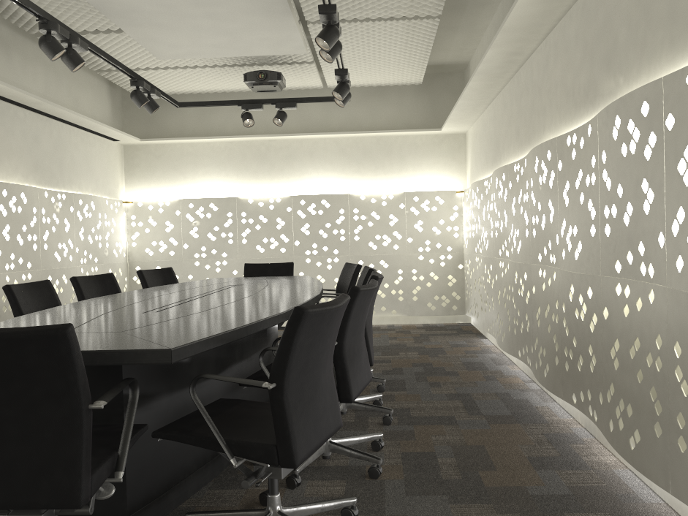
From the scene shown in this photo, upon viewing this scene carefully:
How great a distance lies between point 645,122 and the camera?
211 cm

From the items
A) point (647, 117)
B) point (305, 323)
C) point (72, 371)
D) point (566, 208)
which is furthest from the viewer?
point (566, 208)

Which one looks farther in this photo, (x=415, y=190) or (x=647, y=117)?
(x=415, y=190)

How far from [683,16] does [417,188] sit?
4926 mm

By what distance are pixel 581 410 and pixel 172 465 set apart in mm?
1833

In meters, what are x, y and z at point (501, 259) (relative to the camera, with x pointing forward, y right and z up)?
(4.82, 1.17, -0.01)

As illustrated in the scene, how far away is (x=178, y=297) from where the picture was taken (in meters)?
3.39

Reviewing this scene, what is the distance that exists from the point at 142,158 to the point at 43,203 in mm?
1940

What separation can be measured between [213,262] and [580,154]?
477 centimetres

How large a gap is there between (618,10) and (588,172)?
0.64 m

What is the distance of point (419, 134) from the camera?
6881mm

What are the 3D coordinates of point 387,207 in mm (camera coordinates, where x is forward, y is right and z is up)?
(6804, 454, 534)

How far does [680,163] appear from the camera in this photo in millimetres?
1908

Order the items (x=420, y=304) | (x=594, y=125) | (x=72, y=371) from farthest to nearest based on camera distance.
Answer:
(x=420, y=304)
(x=594, y=125)
(x=72, y=371)

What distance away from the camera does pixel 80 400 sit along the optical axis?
1.57 m

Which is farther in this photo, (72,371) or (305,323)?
(305,323)

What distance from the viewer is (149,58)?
542 centimetres

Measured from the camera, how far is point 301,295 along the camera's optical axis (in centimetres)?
326

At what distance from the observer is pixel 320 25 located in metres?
4.70

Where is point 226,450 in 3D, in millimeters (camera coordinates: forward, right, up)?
(1804, -326, -533)

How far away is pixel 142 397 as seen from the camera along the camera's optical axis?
2129 mm

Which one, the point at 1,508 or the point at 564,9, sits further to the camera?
the point at 564,9

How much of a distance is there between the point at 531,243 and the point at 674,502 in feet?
6.08
